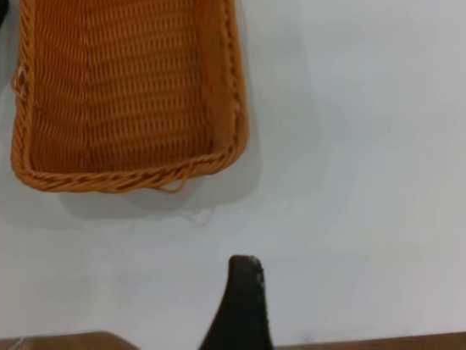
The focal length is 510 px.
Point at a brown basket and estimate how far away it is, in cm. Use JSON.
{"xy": [129, 86], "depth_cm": 52.6}
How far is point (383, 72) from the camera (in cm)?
49.2
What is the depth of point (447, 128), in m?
0.464
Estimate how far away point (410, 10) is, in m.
0.512
